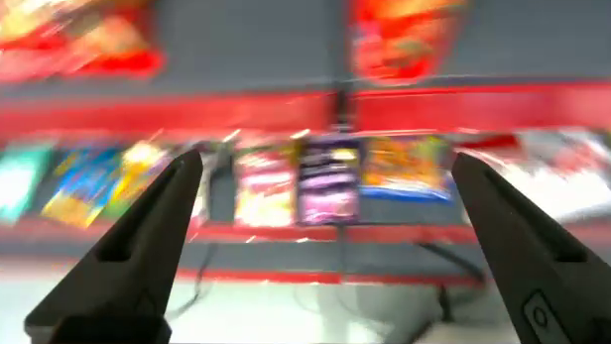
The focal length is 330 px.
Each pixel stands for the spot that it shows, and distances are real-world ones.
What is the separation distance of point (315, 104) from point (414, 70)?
79mm

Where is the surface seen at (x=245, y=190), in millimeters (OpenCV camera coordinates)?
(-122, 39, 666)

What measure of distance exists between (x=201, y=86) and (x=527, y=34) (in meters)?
0.27

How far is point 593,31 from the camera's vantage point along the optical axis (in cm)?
25.6

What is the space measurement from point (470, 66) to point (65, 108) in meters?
0.34

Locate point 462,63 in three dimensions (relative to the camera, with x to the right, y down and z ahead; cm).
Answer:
(12.2, -8.4, 25.4)

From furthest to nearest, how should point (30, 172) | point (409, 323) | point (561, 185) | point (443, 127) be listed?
point (409, 323) > point (30, 172) > point (561, 185) > point (443, 127)

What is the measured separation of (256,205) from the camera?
65.2 cm

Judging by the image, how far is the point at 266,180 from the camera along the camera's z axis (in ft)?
2.14

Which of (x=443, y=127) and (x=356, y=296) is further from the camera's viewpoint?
(x=356, y=296)

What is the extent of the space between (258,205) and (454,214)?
0.38 meters

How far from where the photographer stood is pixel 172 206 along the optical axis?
98 mm

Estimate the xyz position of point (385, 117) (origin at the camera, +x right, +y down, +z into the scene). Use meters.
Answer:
(0.065, -0.044, 0.266)

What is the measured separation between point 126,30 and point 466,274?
1.02 metres

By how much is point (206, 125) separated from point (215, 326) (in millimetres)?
926

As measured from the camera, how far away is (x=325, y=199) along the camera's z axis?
2.093 feet

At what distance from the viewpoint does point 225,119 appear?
28.4 cm

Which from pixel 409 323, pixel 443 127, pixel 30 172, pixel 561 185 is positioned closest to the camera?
pixel 443 127

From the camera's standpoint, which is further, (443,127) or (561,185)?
(561,185)

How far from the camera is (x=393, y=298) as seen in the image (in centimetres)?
100.2

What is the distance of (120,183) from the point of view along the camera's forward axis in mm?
711

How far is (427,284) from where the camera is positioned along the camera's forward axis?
97.9cm

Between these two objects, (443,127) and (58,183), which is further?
(58,183)
